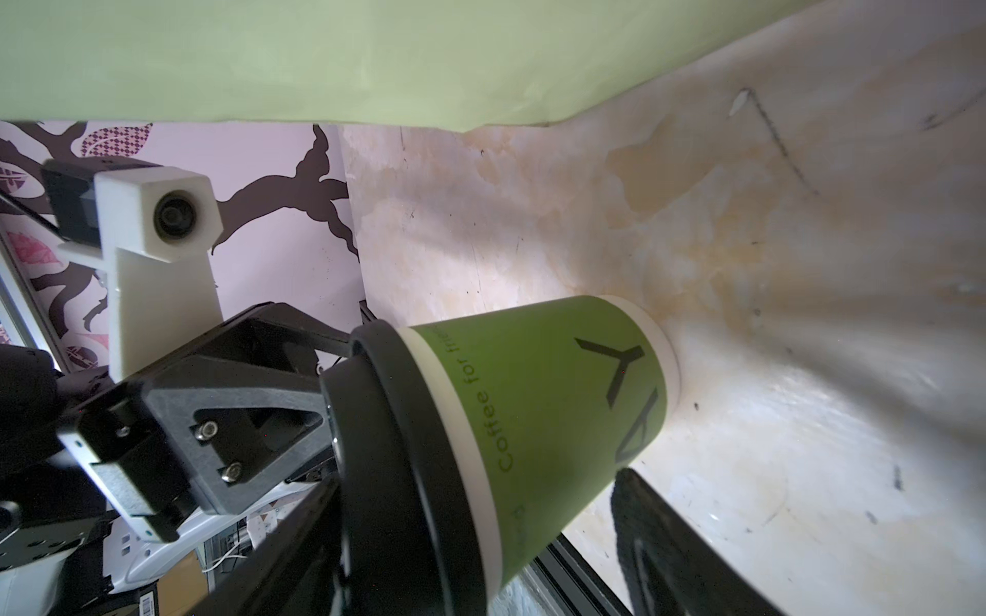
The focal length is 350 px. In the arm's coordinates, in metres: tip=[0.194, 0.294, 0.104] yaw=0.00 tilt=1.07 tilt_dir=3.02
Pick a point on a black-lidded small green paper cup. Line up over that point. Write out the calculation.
Black-lidded small green paper cup: at (546, 386)
Going straight down, the gripper lands at: (645, 401)
Gap right in the picture ≈ -0.002 m
Gap up in the picture ≈ 0.021 m
Picture right, in the arm's axes = (cos(yaw), sin(yaw)) = (cos(0.00), sin(0.00)) = (1.000, 0.000)
Picture up, in the arm's axes = (-sin(yaw), cos(yaw)) = (0.000, 1.000)
Move = gap right × picture right + gap up × picture up = -0.002 × (1.000, 0.000) + 0.021 × (0.000, 1.000) = (-0.002, 0.021) m
New position = tip + move = (0.194, 0.294) + (-0.002, 0.021) = (0.192, 0.315) m
Length of the move = √((-0.002)² + 0.021²) = 0.021 m
Lined up to begin with (within 0.02 m)? 0.021 ≥ 0.02, so no
